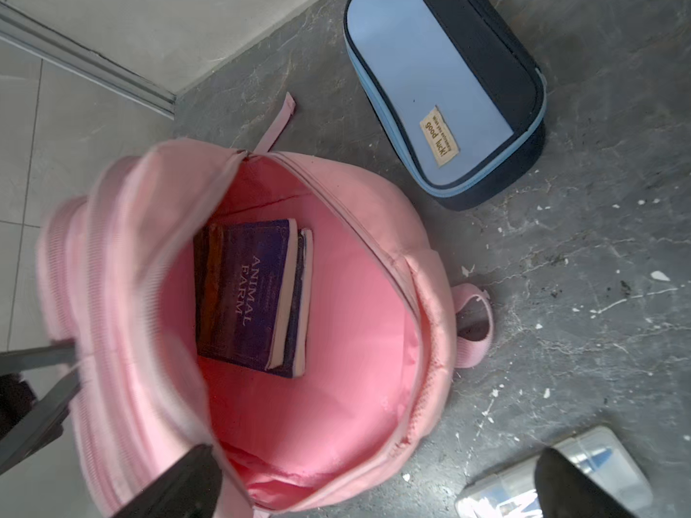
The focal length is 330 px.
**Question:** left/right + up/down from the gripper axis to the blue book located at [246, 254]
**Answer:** Left by 12.3 cm; down by 3.5 cm

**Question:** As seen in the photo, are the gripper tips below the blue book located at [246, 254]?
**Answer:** Yes

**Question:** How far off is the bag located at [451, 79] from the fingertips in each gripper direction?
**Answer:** Right by 6.1 cm; up by 10.1 cm; forward by 23.3 cm

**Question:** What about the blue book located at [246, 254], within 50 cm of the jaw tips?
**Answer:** Yes

